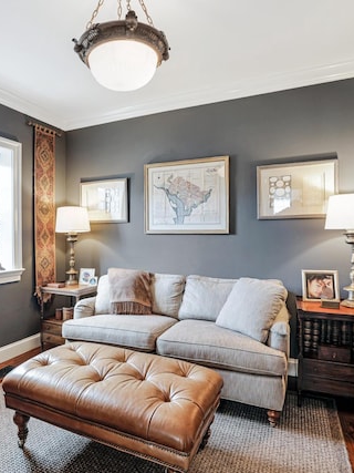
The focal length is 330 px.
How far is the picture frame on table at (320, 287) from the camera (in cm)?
267.2
